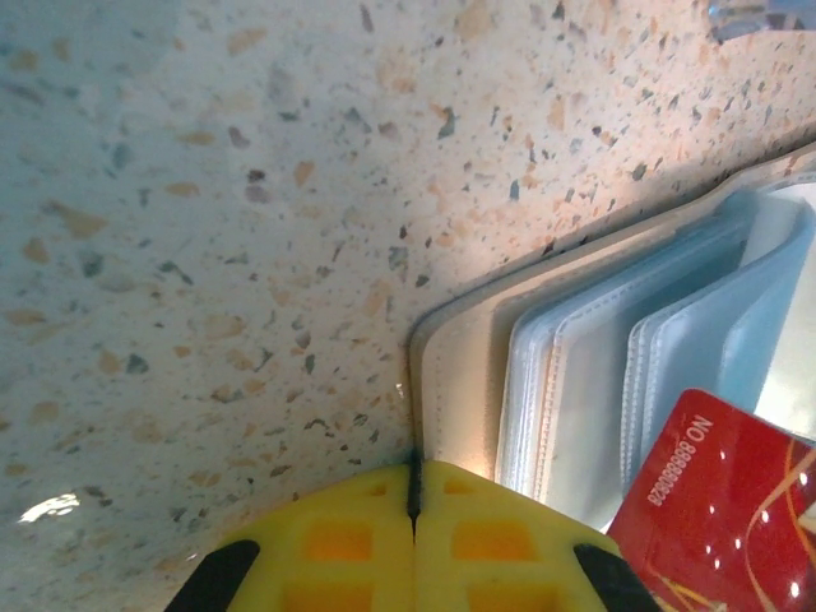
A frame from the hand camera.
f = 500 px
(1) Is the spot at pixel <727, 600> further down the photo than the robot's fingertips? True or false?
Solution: True.
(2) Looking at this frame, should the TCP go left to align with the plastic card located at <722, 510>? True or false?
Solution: False.
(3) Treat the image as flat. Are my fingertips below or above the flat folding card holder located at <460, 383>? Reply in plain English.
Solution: In the image, the fingertips are below the flat folding card holder located at <460, 383>.
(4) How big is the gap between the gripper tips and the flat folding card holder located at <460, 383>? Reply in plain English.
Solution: From the fingertips, the distance to the flat folding card holder located at <460, 383> comes to 2.5 cm.
